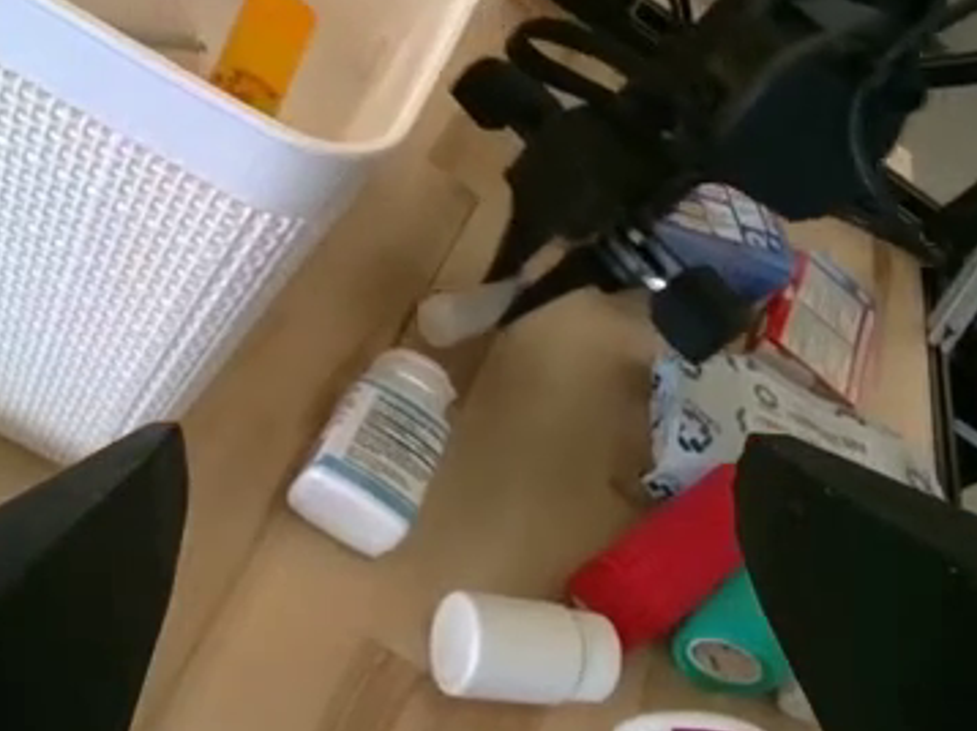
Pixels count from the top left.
Which would a vertical shutter slit moving right-to-left across the frame expose first, the teal roll or the small white pill bottle at [358, 489]? Answer: The teal roll
If we cropped this photo down to only its right half, would the teal roll still be in it? Answer: Yes
